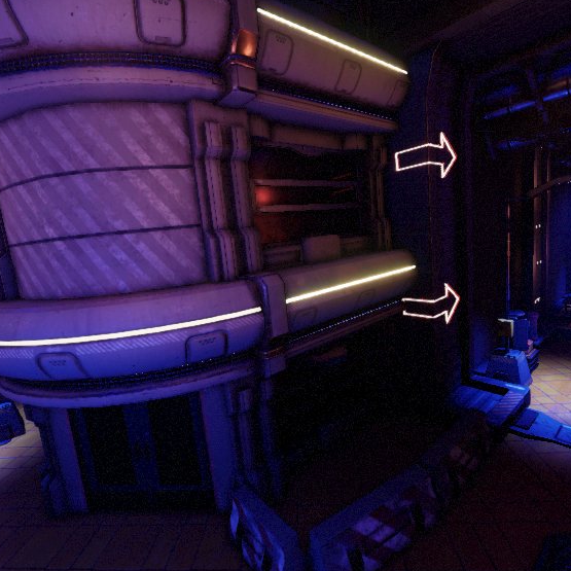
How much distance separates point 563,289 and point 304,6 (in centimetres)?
2118

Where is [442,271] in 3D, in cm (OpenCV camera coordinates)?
(436, -41, 922)

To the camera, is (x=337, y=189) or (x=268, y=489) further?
(x=337, y=189)

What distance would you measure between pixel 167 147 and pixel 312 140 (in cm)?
347

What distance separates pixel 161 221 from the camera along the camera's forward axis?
5.49m

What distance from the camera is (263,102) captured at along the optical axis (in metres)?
5.73

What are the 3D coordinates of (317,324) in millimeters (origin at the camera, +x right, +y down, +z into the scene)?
(669, 826, 7006)

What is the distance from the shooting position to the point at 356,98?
23.9ft

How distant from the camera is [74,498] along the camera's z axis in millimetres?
6904

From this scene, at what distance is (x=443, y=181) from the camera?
9011 mm

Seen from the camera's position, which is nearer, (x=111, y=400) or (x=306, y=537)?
(x=111, y=400)

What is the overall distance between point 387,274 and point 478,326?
235 inches

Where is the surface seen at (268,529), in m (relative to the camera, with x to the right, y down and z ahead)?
(-0.28, 3.82, 5.17)

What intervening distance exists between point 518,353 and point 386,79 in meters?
8.82

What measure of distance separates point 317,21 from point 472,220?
7767mm

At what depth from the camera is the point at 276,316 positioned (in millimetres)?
5509

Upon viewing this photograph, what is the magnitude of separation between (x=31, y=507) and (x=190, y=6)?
10.2 meters

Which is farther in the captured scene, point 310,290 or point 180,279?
point 310,290

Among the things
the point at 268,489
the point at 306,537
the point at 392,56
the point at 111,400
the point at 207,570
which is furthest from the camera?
the point at 392,56

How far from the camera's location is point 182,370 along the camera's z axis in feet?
17.6

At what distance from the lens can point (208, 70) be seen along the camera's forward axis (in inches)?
200

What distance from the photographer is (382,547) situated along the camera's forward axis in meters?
5.31

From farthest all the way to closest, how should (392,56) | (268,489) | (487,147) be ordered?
(487,147) > (392,56) > (268,489)
